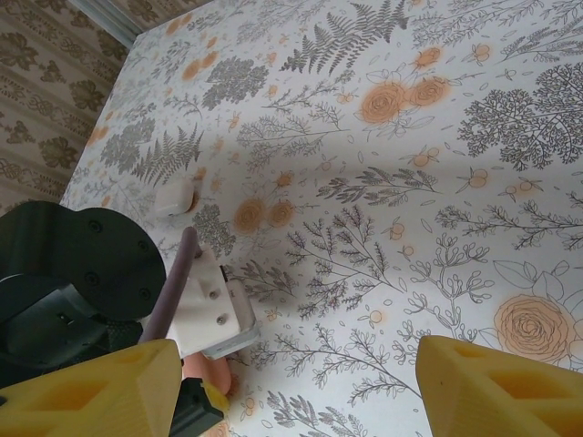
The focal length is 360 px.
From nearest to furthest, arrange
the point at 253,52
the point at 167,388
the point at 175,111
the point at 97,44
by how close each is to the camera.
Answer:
the point at 167,388 < the point at 253,52 < the point at 175,111 < the point at 97,44

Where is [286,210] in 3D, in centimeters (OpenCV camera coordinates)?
(-0.8, -0.7, 34.9)

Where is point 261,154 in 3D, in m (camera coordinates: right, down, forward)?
(-0.036, -0.072, 0.400)

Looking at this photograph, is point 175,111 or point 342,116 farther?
point 175,111

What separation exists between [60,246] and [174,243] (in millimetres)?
294

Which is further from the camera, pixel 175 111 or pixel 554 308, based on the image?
pixel 175 111

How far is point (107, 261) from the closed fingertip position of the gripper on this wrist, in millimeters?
106

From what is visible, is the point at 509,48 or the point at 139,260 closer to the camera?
the point at 139,260

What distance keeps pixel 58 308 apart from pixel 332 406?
19.6 cm

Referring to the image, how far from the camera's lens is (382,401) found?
24.0 centimetres

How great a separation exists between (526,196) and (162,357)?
0.807ft

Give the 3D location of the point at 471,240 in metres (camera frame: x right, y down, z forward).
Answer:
(0.123, 0.016, 0.246)

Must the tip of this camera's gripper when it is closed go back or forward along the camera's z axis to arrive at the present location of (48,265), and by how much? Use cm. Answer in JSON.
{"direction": "forward", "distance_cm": 4.0}

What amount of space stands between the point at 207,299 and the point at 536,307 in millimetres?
204

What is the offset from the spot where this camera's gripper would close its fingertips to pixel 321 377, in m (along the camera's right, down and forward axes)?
(0.019, 0.085, 0.176)

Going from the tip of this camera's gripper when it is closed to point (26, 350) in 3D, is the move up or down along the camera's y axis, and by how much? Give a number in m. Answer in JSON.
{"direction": "down", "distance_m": 0.019}

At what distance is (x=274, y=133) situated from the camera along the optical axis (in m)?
0.401

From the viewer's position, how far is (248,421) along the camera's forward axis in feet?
0.951

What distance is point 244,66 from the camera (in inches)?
19.13

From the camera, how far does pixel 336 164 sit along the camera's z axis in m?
0.336

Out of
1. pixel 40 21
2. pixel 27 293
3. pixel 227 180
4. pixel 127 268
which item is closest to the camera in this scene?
pixel 27 293

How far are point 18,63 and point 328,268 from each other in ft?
2.456

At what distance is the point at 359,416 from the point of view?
244 millimetres

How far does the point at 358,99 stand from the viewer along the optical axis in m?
0.350

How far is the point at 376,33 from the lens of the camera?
369mm

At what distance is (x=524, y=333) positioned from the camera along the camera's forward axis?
21.0 cm

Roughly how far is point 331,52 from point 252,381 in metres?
0.349
